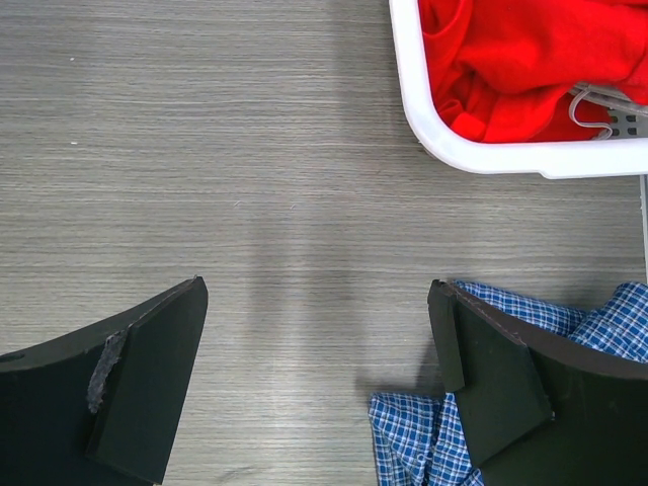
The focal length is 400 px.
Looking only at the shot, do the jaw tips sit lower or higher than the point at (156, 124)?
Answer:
In the shot, the jaw tips appear lower than the point at (156, 124).
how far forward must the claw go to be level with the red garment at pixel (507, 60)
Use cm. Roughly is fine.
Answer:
Approx. 11 cm.
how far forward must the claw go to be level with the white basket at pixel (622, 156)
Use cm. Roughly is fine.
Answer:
Approx. 7 cm.
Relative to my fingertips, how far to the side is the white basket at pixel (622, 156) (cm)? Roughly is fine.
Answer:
It's 14 cm right.
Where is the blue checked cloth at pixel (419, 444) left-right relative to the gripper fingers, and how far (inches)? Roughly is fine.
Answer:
About 2 in right.
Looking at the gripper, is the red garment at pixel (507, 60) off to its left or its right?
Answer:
The answer is right.
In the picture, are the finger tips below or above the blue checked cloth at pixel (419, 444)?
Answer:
In the picture, the finger tips are above the blue checked cloth at pixel (419, 444).
